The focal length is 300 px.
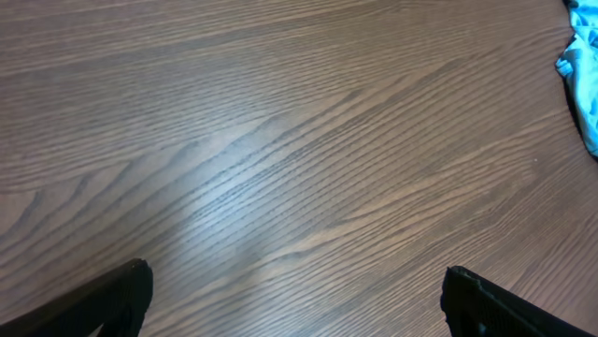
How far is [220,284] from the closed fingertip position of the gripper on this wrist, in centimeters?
18.4

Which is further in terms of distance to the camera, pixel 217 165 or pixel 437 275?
pixel 437 275

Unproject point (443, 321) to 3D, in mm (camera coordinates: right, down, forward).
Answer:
(156, 165, 327)

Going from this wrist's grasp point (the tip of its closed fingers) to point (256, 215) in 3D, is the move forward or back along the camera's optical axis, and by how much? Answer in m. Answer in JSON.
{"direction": "forward", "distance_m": 0.180}

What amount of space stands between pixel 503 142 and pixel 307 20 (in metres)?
0.30

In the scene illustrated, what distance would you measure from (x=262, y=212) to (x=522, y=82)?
431 millimetres

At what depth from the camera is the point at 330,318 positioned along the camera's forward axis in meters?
0.28

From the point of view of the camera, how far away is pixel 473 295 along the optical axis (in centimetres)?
7.9

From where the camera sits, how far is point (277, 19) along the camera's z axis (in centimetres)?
31.6

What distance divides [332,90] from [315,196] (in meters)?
0.12

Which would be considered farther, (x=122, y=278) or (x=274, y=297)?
(x=274, y=297)

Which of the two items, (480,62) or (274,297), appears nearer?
(274,297)

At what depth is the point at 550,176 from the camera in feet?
1.41

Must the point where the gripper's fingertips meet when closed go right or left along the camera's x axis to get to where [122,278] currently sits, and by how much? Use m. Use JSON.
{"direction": "left", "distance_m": 0.046}

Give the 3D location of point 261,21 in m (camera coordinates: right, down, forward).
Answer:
(-0.040, -0.150, 0.309)

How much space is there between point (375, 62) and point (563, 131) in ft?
1.11

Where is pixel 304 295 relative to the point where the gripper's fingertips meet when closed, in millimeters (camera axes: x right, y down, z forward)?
(5, 82, 183)

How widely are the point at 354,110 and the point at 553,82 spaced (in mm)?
370

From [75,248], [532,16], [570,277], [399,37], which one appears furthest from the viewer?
[532,16]

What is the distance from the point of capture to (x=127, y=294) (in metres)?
0.08

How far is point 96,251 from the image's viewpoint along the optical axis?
0.750ft

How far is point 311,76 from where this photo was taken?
319 millimetres

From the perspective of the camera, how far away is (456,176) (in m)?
0.37

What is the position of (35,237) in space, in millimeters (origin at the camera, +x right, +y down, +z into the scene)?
(-191, 49, 217)

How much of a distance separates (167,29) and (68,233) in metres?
0.19

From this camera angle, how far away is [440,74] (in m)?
0.39

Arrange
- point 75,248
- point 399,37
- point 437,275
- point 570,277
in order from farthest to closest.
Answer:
point 570,277
point 399,37
point 437,275
point 75,248
